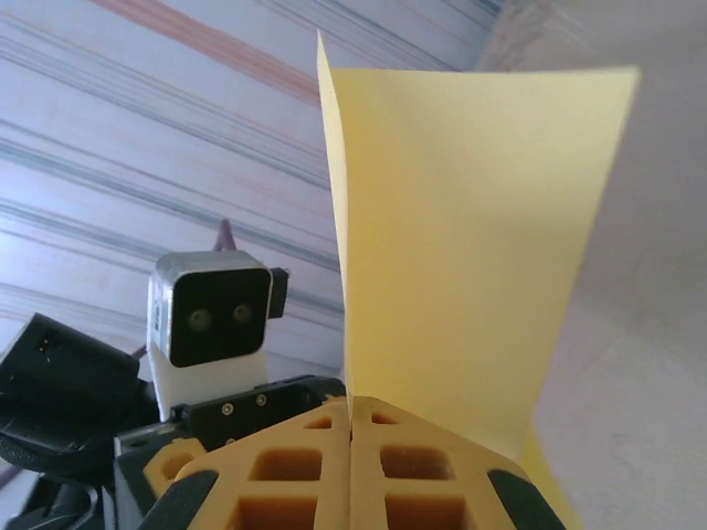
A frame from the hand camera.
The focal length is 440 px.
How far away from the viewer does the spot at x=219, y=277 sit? I'd estimate 16.4 cm.
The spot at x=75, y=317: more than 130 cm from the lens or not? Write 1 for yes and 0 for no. 0
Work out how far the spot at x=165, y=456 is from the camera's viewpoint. 13.9 cm from the camera.
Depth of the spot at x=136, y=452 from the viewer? The depth is 14.0 cm.
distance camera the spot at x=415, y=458 Its depth is about 7.2 cm.
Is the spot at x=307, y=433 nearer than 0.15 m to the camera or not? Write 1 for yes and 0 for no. 1
